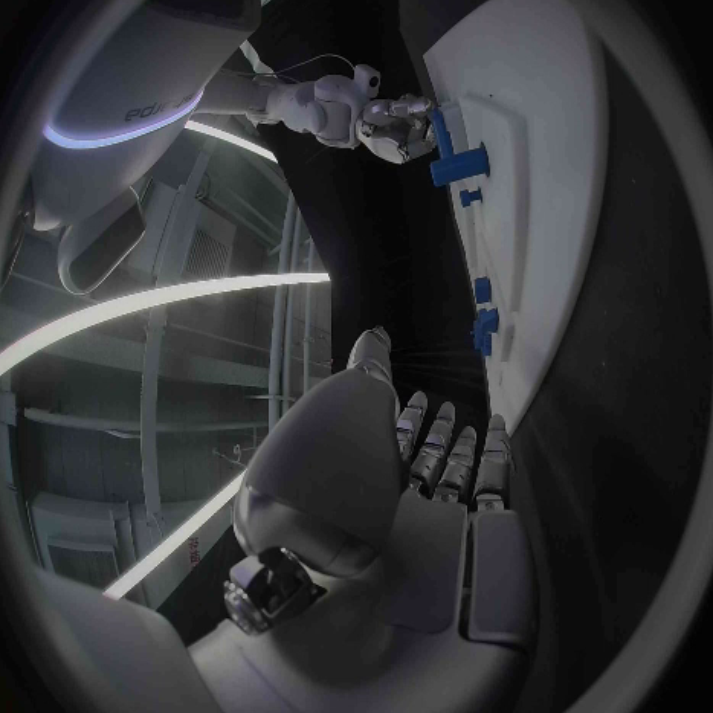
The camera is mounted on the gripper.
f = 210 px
Q: What's the depth to the point at x=196, y=171?
A: 174.9cm
Q: how much further is the point at x=182, y=266 than the point at x=515, y=304 from the cam
A: 171.2cm
Q: I want to know how far the point at x=544, y=419 is from the point at x=515, y=304.
A: 5.6cm
Q: What is the distance between the camera and the point at x=451, y=167?
A: 9.5cm
